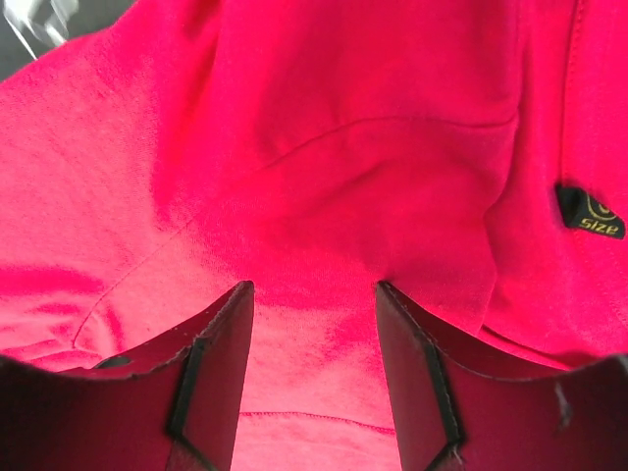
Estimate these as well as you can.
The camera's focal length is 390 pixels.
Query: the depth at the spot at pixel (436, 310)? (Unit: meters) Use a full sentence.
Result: Measured from the camera, the spot at pixel (436, 310) is 0.142 m away.
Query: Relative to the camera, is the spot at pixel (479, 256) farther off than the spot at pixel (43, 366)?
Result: No.
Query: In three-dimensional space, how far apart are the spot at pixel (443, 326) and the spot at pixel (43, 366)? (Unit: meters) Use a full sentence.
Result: The spot at pixel (443, 326) and the spot at pixel (43, 366) sit about 0.218 m from each other.
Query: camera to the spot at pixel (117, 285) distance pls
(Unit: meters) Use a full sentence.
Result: From where the picture was taken, the spot at pixel (117, 285) is about 0.172 m away.
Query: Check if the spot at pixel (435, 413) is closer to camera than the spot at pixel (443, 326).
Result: Yes.
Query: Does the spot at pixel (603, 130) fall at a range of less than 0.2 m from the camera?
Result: Yes.
